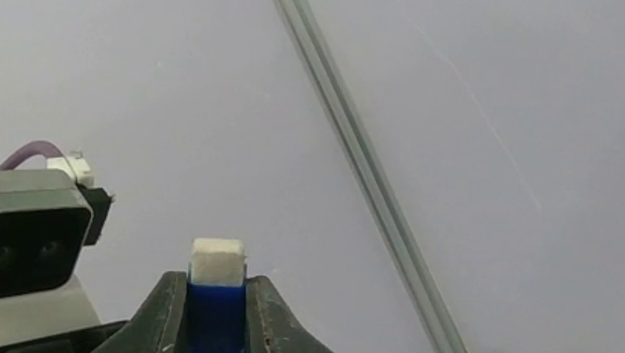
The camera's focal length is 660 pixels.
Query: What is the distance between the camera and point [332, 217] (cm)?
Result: 92.1 centimeters
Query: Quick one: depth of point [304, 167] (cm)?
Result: 91.0 centimeters
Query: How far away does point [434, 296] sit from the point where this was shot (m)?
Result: 0.957 meters
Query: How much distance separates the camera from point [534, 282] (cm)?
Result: 81.9 centimeters
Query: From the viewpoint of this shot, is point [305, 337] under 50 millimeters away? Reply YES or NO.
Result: NO
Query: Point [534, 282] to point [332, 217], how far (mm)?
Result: 267 millimeters
